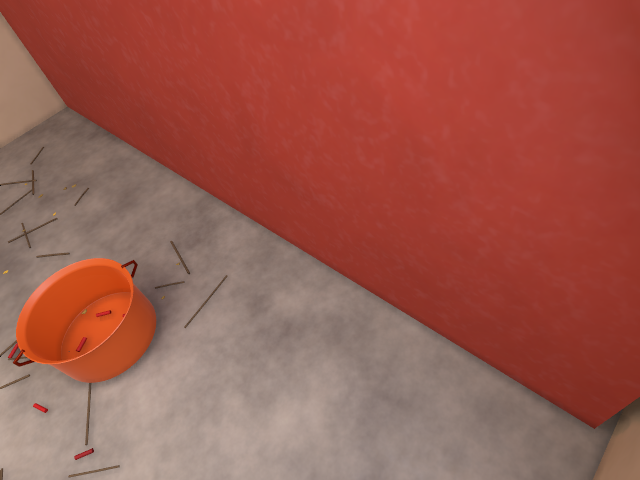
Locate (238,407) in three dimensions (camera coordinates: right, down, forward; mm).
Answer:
(-314, 646, 1670)

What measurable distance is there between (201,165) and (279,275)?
2.303ft

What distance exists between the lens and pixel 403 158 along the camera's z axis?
115.0 centimetres

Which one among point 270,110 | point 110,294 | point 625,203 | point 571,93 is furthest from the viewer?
point 110,294

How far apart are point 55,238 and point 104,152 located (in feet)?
2.272

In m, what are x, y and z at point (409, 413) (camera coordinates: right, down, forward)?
(0.325, 0.629, 1.571)

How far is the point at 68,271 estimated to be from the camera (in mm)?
1880

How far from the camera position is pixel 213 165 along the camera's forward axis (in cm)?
208.2

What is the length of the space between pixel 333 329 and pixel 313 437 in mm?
427

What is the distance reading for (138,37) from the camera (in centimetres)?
167.3

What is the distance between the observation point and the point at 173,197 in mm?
2435

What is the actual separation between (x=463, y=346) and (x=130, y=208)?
6.167 feet

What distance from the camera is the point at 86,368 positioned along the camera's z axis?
5.566 feet

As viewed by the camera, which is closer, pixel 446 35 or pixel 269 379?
pixel 446 35

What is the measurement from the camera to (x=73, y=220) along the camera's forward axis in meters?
2.434

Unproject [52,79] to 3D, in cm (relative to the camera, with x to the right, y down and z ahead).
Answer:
(-181.0, -108.6, 293.0)

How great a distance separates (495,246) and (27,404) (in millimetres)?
1921

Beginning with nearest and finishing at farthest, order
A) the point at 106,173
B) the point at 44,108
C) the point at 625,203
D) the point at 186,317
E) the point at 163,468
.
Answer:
the point at 625,203, the point at 163,468, the point at 186,317, the point at 106,173, the point at 44,108

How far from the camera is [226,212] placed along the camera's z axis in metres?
2.307

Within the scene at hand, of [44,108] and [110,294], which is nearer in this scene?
[110,294]

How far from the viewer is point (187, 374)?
5.843 feet

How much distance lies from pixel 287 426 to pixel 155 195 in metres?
1.517
